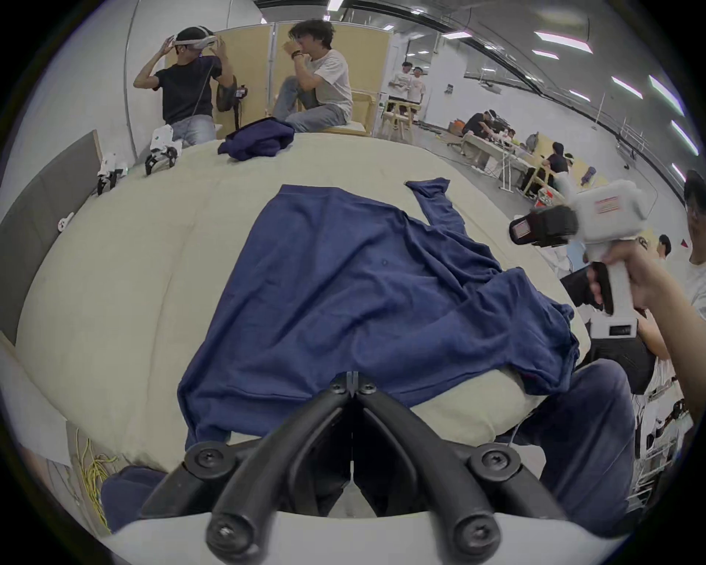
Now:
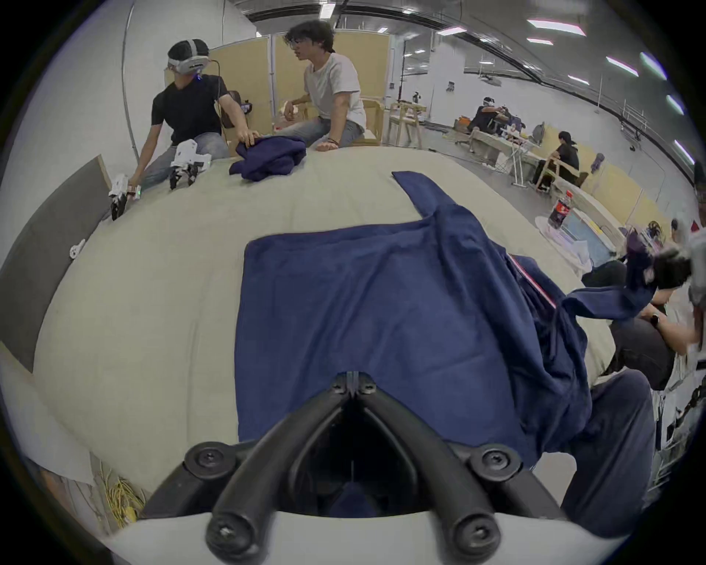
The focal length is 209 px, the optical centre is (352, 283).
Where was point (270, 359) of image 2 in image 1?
[233, 313]
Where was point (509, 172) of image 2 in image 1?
[498, 176]
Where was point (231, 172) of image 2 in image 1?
[219, 152]
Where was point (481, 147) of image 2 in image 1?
[472, 150]
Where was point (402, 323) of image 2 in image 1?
[364, 287]
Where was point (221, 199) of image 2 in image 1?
[207, 175]
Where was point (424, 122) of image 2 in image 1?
[418, 122]
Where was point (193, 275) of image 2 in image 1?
[173, 240]
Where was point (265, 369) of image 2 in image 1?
[227, 322]
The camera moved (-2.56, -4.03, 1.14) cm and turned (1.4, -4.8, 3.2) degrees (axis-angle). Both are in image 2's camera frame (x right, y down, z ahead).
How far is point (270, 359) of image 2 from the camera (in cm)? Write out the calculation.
Match in image 1: (233, 313)
Lens distortion: too large to triangulate
Depth by eye: about 22.1 cm
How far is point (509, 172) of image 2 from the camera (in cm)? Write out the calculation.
Match in image 1: (498, 176)
Lens distortion: too large to triangulate
Depth by eye: about 251.8 cm
